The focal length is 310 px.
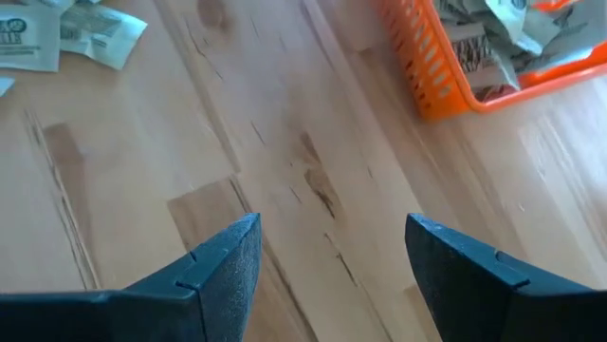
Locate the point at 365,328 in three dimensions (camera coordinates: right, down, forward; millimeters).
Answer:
(32, 86, 170)

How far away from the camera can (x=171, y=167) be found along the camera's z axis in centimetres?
17.1

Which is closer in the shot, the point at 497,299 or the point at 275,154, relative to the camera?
the point at 497,299

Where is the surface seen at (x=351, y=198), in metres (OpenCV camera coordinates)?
(0.026, 0.015, 0.183)

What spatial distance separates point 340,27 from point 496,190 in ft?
0.481

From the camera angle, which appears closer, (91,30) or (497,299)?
(497,299)

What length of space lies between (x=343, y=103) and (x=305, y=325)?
0.131 metres

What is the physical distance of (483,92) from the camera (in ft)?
0.584

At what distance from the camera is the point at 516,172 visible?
0.661ft

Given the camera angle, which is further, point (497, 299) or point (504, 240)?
point (504, 240)

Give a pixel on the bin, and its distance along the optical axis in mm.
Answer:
(454,66), 141 mm

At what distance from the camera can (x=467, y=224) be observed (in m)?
0.190

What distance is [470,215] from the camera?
0.191m

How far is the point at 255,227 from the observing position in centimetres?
9.5

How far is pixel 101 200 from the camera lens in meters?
0.163

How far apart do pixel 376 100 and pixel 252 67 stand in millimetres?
80

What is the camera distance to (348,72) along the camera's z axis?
0.648 ft
